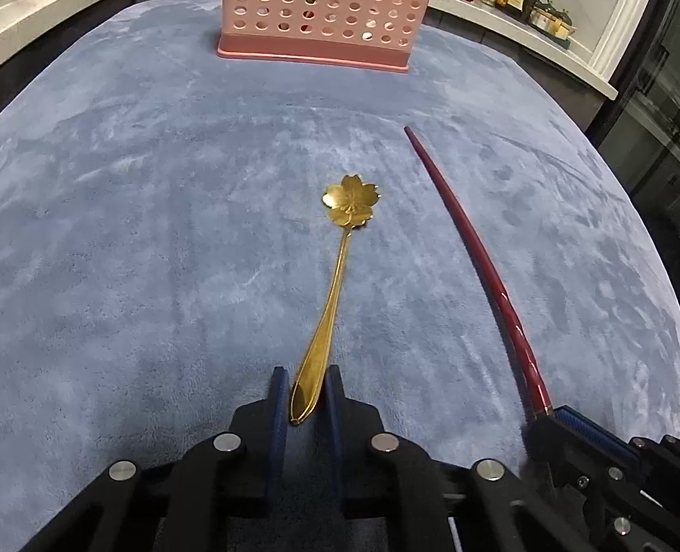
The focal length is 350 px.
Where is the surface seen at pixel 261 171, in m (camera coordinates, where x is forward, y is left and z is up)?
(0.178, 0.042, 0.057)

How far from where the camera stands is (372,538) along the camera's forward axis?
9.8 cm

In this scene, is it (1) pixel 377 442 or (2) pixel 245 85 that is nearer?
(1) pixel 377 442

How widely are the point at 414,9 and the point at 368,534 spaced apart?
371mm

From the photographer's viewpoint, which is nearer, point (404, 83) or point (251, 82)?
point (251, 82)

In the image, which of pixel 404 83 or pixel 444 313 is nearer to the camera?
pixel 444 313

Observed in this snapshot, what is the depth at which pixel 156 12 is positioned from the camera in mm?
320

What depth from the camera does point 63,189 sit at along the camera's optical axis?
0.473 ft

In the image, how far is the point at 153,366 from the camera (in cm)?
11.4

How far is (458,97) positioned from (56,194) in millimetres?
343

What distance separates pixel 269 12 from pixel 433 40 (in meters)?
0.296

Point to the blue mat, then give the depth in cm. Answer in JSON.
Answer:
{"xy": [108, 258], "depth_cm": 13.1}

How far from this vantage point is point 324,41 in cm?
25.6

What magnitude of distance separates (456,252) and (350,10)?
0.227 meters

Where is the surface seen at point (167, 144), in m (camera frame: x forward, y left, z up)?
(0.176, 0.101, 0.079)

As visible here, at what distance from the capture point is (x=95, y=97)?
194 millimetres

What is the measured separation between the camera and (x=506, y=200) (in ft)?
0.716

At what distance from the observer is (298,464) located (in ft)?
0.355
